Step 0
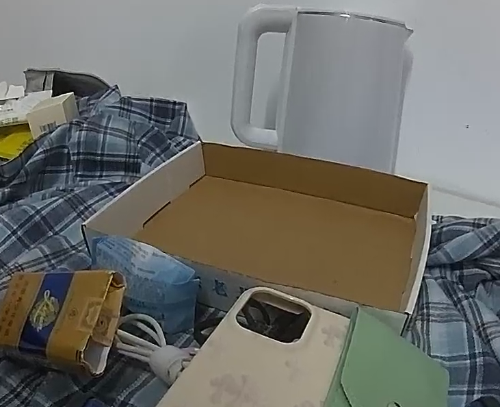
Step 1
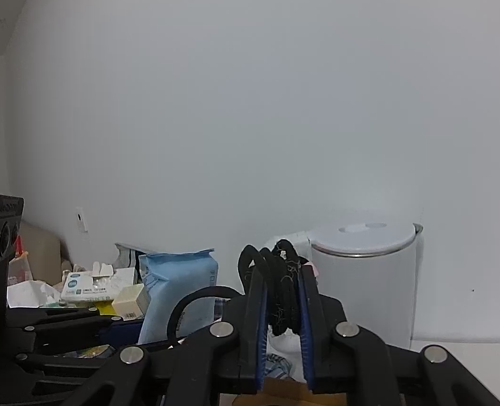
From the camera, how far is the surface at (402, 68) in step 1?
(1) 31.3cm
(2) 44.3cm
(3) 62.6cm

(1) 31.3cm

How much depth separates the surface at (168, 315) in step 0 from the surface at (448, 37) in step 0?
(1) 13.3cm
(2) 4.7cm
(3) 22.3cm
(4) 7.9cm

(3) 22.3cm

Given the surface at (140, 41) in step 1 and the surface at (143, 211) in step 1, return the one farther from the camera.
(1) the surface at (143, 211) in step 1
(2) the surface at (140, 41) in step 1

(1) the surface at (143, 211) in step 1

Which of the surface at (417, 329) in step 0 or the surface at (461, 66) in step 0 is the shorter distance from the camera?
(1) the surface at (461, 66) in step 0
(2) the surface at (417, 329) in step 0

(2) the surface at (417, 329) in step 0

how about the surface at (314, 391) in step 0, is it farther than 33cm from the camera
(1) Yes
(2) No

(2) No

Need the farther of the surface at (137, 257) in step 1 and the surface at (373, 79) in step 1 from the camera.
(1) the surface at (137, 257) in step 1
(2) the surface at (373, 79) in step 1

(1) the surface at (137, 257) in step 1

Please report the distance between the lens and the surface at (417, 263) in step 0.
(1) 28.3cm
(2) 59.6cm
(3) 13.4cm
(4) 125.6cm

(1) 28.3cm

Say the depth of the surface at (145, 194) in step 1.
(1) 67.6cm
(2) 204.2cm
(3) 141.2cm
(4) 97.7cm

(1) 67.6cm

